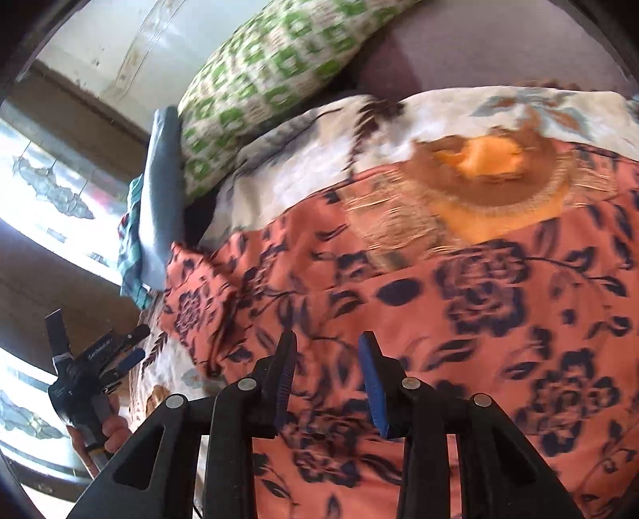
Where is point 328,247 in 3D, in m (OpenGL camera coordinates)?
(0.004, 0.022, -0.201)

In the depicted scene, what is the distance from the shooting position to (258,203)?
32.4 cm

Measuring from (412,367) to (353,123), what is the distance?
0.897 ft

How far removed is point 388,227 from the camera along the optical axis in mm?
182

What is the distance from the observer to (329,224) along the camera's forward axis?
211mm

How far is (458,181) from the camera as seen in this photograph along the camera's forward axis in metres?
0.166

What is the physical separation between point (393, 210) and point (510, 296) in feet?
0.362

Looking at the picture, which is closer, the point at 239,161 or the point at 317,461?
the point at 317,461

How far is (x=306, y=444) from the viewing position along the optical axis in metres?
0.151

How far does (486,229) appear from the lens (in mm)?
147

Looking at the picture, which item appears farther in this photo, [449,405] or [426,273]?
[426,273]

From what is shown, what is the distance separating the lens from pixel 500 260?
0.123m

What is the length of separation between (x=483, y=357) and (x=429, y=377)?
0.109 ft

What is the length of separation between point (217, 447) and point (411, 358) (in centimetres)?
11.4

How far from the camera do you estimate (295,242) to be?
0.213m

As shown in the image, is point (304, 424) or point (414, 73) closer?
point (304, 424)

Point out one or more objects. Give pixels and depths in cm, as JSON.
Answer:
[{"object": "green-and-white checked pillow", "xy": [279, 68], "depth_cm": 23.8}]

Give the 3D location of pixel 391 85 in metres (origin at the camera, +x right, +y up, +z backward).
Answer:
(0.106, 0.299, -0.296)
